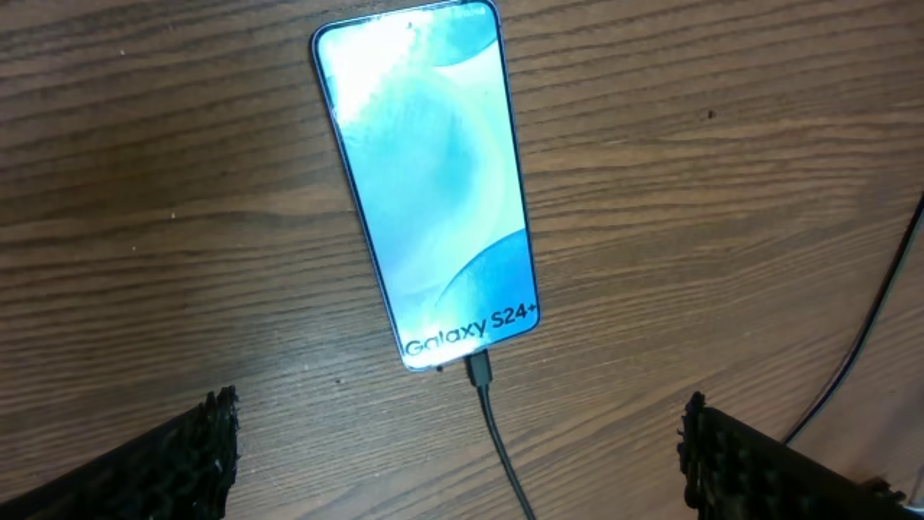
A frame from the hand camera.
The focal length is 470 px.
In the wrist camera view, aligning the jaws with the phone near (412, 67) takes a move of two centimetres left and six centimetres up.
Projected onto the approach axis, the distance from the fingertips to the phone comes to thirteen centimetres.
